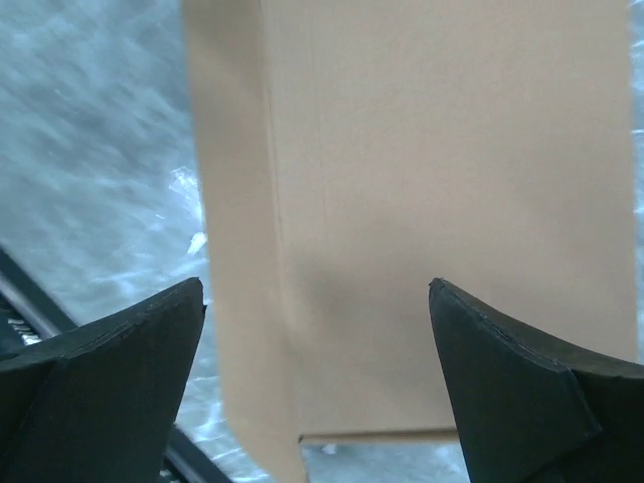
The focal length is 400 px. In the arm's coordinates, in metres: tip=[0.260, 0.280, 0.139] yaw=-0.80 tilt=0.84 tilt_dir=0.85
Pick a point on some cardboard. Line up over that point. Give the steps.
Cardboard: pixel (389, 146)
Spot straight below the gripper: (332, 269)
Error right in the picture ≈ 0.029 m
Error up in the picture ≈ 0.063 m
Picture right, in the arm's axes = (cos(yaw), sin(yaw)) = (cos(-0.80), sin(-0.80)) = (0.697, -0.717)
Picture up, in the arm's axes = (-sin(yaw), cos(yaw)) = (0.717, 0.697)
Move = error right · picture right + error up · picture up = 0.029 · (0.697, -0.717) + 0.063 · (0.717, 0.697) = (0.065, 0.023) m
Target = tip + move = (0.260, 0.280) + (0.065, 0.023) = (0.325, 0.303) m
Length of the move = √(0.065² + 0.023²) = 0.069 m
Lined up before moving (within 0.02 m)? 0.069 ≥ 0.02, so no
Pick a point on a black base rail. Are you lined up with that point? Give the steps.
Black base rail: pixel (36, 319)
Spot straight below the gripper: (332, 269)
Error right in the picture ≈ -0.235 m
Error up in the picture ≈ -0.048 m
Picture right, in the arm's axes = (cos(yaw), sin(yaw)) = (cos(-0.80), sin(-0.80)) = (0.697, -0.717)
Picture up, in the arm's axes = (-sin(yaw), cos(yaw)) = (0.717, 0.697)
Move = error right · picture right + error up · picture up = -0.235 · (0.697, -0.717) + (-0.048) · (0.717, 0.697) = (-0.198, 0.135) m
Target = tip + move = (0.260, 0.280) + (-0.198, 0.135) = (0.062, 0.415) m
Length of the move = √((-0.198)² + 0.135²) = 0.240 m
Lined up (within 0.02 m)? 0.240 ≥ 0.02, so no
